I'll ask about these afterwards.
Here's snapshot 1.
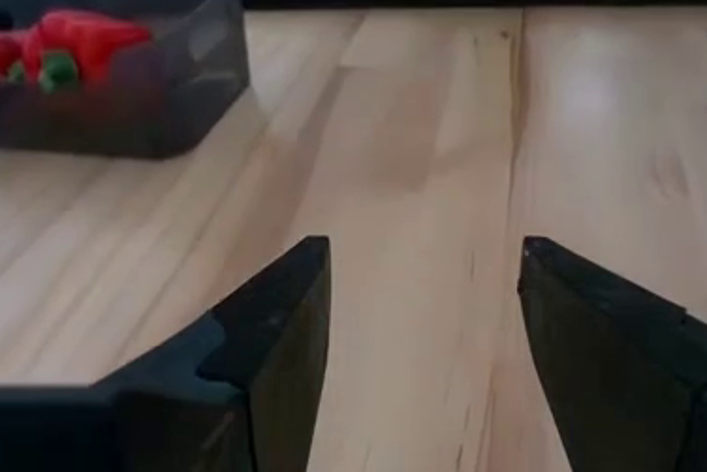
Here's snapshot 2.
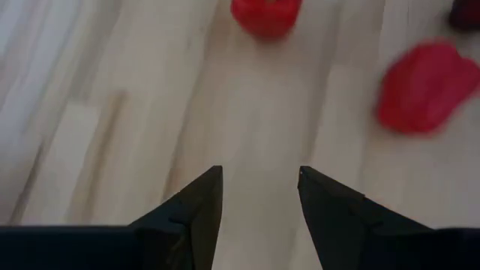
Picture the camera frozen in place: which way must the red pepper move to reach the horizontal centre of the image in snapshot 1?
right
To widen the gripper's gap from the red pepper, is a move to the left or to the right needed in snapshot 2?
left
